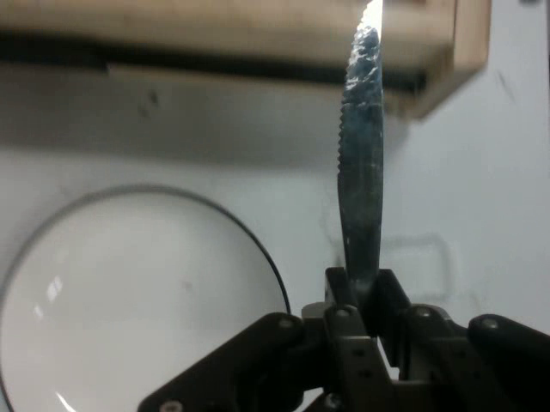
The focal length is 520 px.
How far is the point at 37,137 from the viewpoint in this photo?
369 millimetres

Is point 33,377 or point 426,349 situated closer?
point 426,349

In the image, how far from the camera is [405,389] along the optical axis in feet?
0.352

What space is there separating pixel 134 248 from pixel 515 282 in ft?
0.866

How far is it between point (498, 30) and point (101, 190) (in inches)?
12.09

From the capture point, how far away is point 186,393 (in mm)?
103

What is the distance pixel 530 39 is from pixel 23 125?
368 millimetres

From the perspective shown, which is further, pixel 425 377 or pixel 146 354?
pixel 146 354

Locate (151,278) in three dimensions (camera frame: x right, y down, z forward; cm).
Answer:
(-8.5, 5.0, 35.8)

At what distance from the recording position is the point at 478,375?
10.2cm

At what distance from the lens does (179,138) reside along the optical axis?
37.0 cm

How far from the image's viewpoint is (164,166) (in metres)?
0.368

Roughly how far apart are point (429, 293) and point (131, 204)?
0.213 m

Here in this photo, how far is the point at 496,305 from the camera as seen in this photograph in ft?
1.186

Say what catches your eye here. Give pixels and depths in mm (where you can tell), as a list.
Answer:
- serrated knife [361, 172]: 172 mm
- wooden drawer [259, 26]
- glass plate [130, 300]

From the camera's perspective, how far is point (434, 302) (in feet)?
1.182

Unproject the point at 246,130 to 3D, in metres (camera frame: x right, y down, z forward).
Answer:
(-0.021, -0.054, 0.371)

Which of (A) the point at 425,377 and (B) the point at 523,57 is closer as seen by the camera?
(A) the point at 425,377
